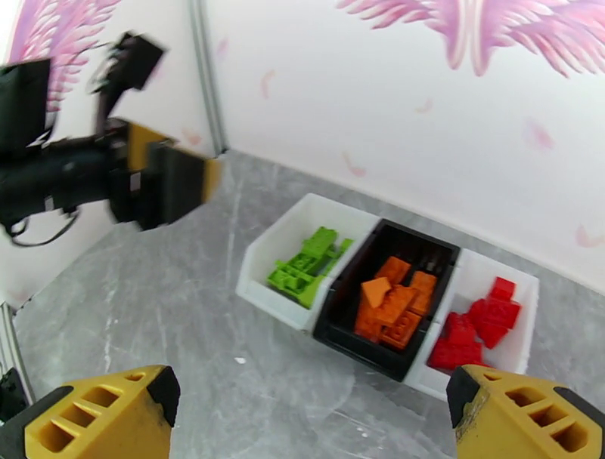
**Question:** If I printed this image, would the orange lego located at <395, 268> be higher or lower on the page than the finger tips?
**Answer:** Higher

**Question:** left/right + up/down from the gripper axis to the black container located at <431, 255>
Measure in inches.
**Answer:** Right by 6.4 inches; down by 5.1 inches

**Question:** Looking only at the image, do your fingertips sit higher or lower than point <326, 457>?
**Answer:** Higher

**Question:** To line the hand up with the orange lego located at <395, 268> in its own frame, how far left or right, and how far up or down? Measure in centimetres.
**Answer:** Right by 11.8 centimetres; down by 15.9 centimetres

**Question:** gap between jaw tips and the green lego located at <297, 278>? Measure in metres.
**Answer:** 0.325 metres

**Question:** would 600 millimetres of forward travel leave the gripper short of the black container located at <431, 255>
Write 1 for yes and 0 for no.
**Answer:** 0

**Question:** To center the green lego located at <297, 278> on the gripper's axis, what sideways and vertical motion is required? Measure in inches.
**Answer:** Left by 0.7 inches; down by 6.3 inches

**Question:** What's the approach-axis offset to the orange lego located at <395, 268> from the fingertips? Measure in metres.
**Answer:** 0.304 metres

